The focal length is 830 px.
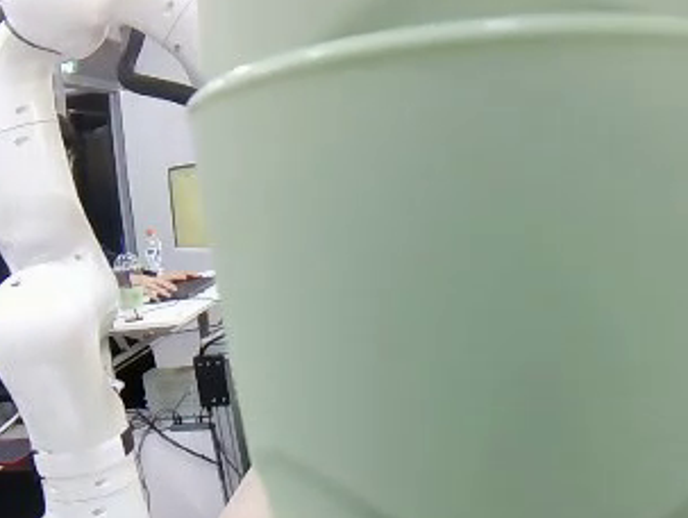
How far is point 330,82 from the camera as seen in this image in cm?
6.8

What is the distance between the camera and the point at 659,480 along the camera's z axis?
6.9 cm

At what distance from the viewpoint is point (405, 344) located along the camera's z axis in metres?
0.070

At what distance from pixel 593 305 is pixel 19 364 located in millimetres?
977

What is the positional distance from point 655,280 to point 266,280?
3.5cm

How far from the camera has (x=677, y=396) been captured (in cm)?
6.7

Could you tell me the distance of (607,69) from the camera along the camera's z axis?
62mm

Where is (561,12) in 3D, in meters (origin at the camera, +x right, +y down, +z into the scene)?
(0.017, -0.021, 0.065)

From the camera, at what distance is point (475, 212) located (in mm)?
66

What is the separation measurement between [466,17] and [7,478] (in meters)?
2.283

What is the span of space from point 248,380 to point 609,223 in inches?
1.57

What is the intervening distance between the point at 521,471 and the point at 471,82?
0.033 meters

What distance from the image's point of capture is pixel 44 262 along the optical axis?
0.996 m

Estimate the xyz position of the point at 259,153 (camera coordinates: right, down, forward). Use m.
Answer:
(-0.008, -0.010, 0.075)

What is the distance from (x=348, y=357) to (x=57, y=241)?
0.987 metres

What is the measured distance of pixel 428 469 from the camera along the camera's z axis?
0.072m

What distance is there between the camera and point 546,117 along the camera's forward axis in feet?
0.207

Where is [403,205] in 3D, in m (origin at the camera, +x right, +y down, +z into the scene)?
(0.005, -0.004, 0.068)
